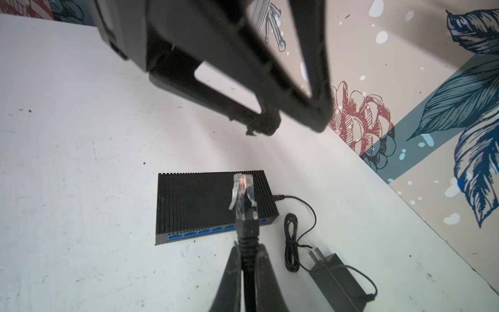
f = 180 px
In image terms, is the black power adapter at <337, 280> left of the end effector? nope
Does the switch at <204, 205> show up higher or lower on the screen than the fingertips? The switch at <204, 205> is higher in the camera image.
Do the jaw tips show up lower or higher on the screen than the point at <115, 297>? The jaw tips are higher in the photo.
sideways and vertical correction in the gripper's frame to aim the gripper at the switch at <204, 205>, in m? Shift 0.047 metres left and 0.051 metres down.
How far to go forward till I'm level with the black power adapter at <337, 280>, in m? Around 0.047 metres to go.
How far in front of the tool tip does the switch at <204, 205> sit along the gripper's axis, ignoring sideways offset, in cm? Looks like 9.1 centimetres.
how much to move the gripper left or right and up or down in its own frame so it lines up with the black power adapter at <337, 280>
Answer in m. Go 0.096 metres right and 0.110 metres down.
